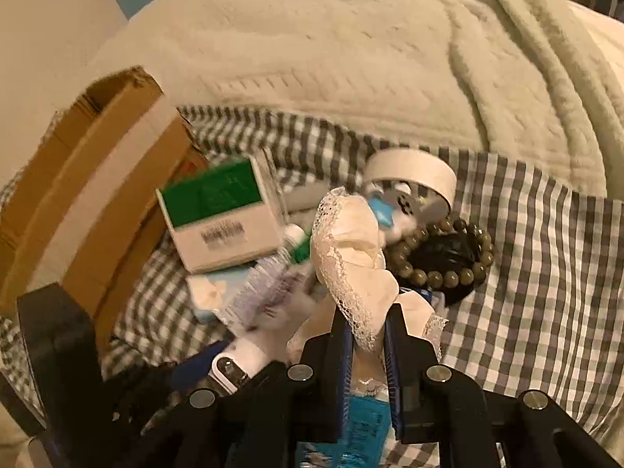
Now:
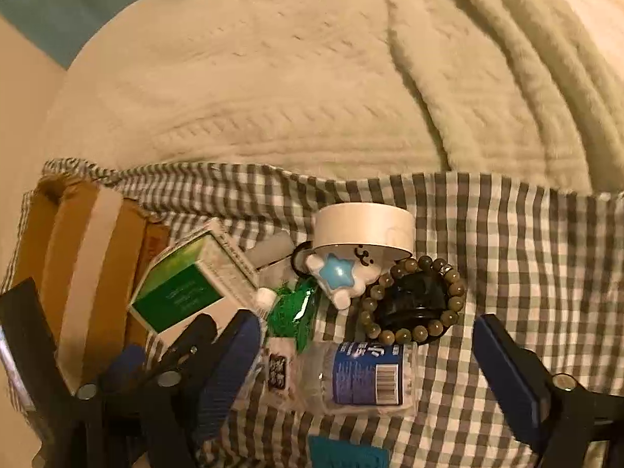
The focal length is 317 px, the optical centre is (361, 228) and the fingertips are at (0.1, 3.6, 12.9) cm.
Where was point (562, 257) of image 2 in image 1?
[578, 253]
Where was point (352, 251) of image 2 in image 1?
[395, 198]
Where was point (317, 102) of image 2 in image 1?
[379, 80]
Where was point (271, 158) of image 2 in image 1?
[329, 116]
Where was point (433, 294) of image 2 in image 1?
[464, 251]
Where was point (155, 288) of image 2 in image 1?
[193, 183]
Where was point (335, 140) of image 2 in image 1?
[392, 112]
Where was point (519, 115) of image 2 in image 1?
[552, 128]
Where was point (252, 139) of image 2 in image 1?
[314, 98]
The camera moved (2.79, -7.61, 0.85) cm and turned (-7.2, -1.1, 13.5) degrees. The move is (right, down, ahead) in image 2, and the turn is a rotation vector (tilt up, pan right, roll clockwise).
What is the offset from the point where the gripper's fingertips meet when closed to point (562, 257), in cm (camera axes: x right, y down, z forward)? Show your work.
Match in image 1: (578, 253)
Lens distortion: too large to triangulate
Depth ≈ 20.5 cm
Right of the camera ≈ 15.3 cm
Down from the camera ≈ 2.2 cm
From the fingertips = (right, down, depth) - fingertips = (15.3, 2.2, 20.5) - (0.1, 3.6, 12.9) = (15.2, -1.4, 7.6) cm
Is that point where the fingertips would close? no
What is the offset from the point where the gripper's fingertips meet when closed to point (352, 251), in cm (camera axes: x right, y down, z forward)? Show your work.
Match in image 1: (395, 198)
Lens distortion: small
Corrected for the turn = (395, 198) rotated by (7.2, 1.1, -13.5) degrees = (389, 149)
Disparity in y = 149 - 251 = -102 px
Pixels from centre = 149 - 228 = -79 px
Depth = (focal length × move down - pixels from centre × move ahead) / disparity = (317 × (-7.61) - (-79) × 0.85) / (-102) = (-2412.37 - (-67.15)) / (-102) = -2345.22 / (-102) = 23.0 cm
Right of the camera = (x - centre x) × depth / focal length = (352 - 361) × 23.0 / 317 = -0.7 cm
Down from the camera = (y - centre y) × depth / focal length = (251 - 228) × 23.0 / 317 = 1.7 cm
From the fingertips = (right, down, depth) - fingertips = (-0.7, 1.7, 23.0) - (0.1, 3.6, 12.9) = (-0.8, -1.9, 10.1) cm
Is that point where the fingertips would close? no
